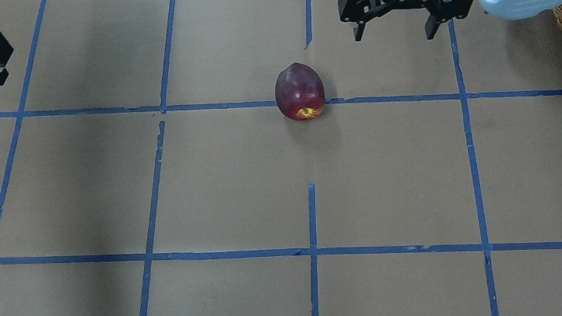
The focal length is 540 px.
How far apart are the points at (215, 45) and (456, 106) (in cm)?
41.7
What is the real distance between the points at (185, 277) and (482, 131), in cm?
49.6
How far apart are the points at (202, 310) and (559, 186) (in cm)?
54.8
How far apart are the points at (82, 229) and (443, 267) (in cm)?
53.4
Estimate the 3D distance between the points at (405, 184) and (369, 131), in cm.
10.0
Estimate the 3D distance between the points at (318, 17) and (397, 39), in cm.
14.1
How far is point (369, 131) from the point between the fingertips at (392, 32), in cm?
21.9
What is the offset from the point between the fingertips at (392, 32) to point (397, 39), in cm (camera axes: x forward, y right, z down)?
23.6, 4.9, -2.2
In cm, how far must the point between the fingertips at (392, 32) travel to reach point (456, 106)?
24.5
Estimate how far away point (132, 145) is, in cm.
87.2
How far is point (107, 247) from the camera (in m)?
0.803
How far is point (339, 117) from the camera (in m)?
0.870
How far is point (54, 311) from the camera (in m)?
0.770
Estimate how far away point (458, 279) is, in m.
0.760
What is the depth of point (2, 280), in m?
0.796
